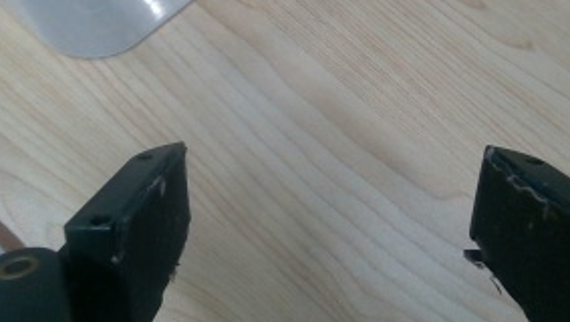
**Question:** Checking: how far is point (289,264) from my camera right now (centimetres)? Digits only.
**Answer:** 17.8

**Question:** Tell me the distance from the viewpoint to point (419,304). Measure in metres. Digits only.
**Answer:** 0.183

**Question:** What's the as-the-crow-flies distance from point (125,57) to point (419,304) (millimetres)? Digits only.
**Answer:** 164

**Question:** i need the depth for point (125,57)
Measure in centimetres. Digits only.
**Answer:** 19.0

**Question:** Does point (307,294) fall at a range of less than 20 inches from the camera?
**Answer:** Yes.

